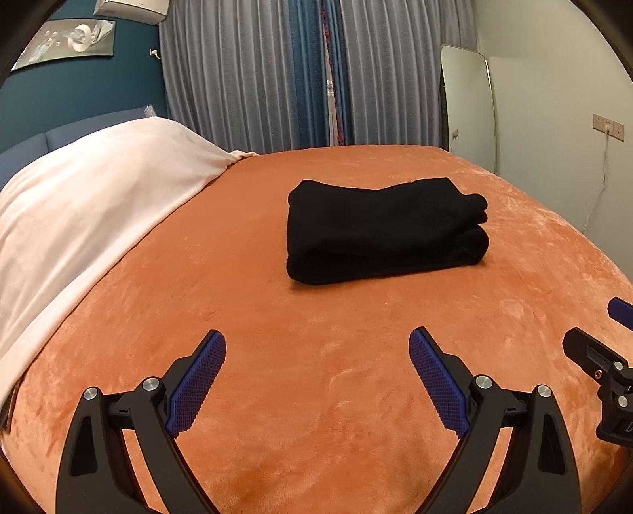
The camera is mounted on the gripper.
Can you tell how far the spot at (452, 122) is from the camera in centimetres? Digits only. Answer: 215.7
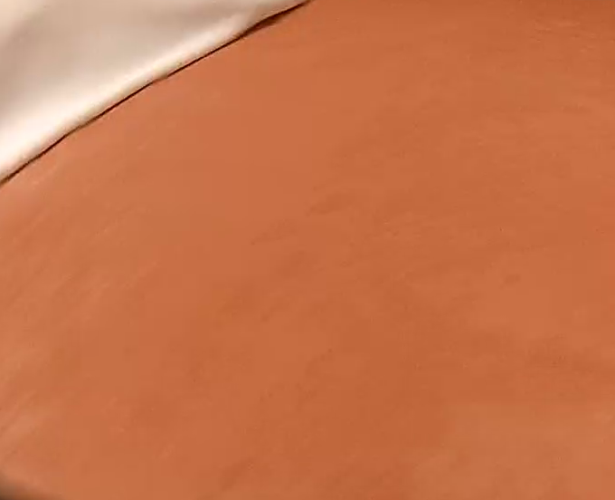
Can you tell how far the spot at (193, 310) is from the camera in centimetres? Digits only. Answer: 27.9
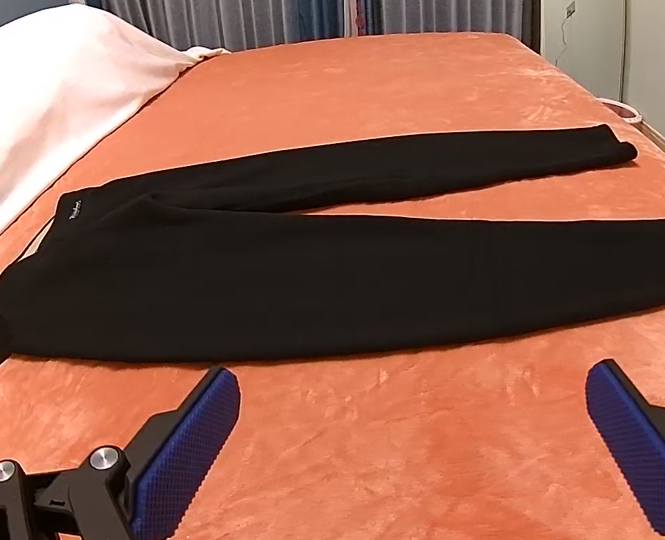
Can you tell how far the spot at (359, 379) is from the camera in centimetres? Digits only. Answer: 30.2
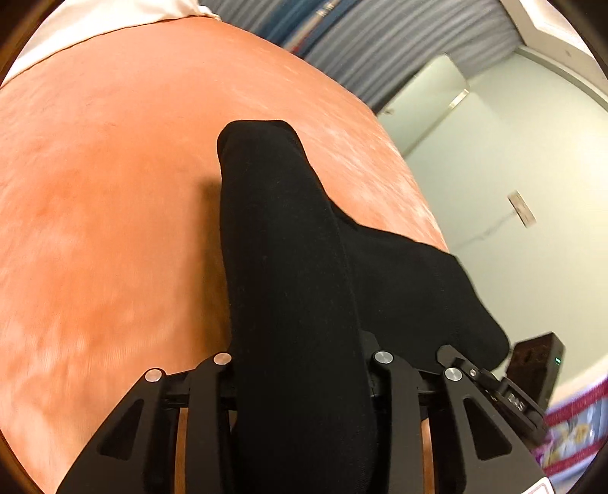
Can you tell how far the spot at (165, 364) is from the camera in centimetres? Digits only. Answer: 10.4
